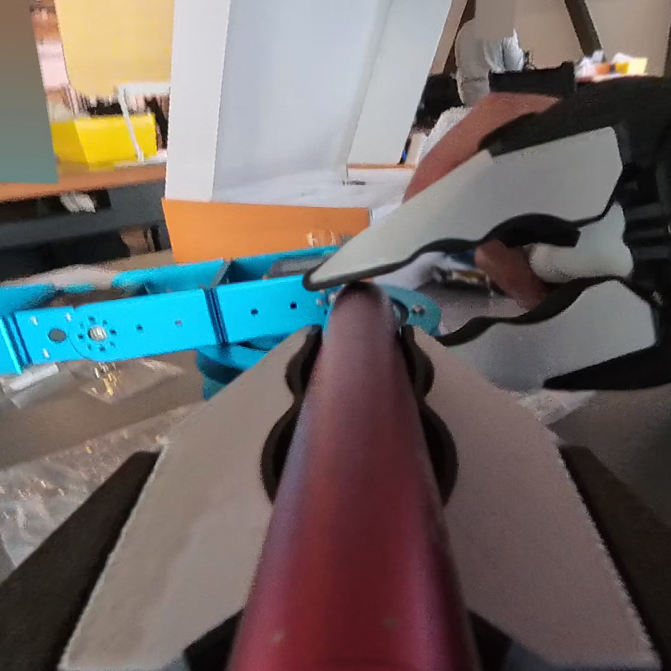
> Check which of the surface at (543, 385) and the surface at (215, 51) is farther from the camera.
surface at (215, 51)
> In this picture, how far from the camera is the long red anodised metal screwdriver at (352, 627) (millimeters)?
48
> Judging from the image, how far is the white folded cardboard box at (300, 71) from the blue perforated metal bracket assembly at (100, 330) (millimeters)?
551
